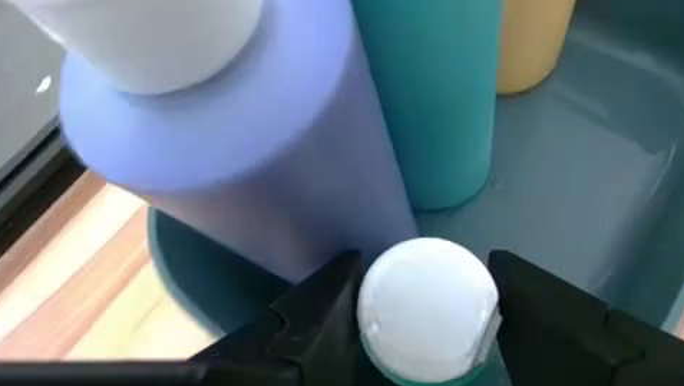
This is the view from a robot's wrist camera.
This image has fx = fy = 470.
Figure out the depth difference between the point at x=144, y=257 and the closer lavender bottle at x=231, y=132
about 0.151 meters

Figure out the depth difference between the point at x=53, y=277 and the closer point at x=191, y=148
about 0.157 meters

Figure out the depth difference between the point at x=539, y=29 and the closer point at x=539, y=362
about 0.090 meters

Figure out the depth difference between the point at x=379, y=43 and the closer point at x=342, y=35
about 0.031 meters

